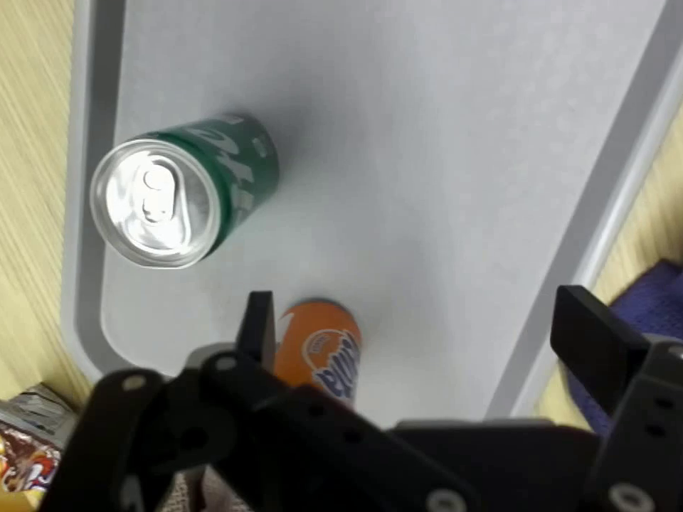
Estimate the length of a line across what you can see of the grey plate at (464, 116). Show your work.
Physical span: about 31.3 cm
Edge pixels: (66, 212), (625, 212)
Span in pixels = 625 - 66 = 559 px
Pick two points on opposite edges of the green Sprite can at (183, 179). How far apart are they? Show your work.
Physical span: about 5.3 cm
Edge pixels: (171, 128), (202, 258)
Span in pixels = sqrt((202 - 171)^2 + (258 - 128)^2) = 134 px
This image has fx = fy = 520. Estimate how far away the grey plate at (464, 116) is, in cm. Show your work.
Distance = focal length * physical span / span in pixels = 520 * 31.3 / 559 = 29.1 cm
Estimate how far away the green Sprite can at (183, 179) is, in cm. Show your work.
Distance = focal length * physical span / span in pixels = 520 * 5.3 / 134 = 20.6 cm
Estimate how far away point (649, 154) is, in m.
0.26
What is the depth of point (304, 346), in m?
0.27
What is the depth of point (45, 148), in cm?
32.0
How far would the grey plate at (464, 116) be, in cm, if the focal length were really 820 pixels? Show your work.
Distance = focal length * physical span / span in pixels = 820 * 31.3 / 559 = 45.9 cm
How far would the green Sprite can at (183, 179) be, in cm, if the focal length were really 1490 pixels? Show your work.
Distance = focal length * physical span / span in pixels = 1490 * 5.3 / 134 = 58.9 cm
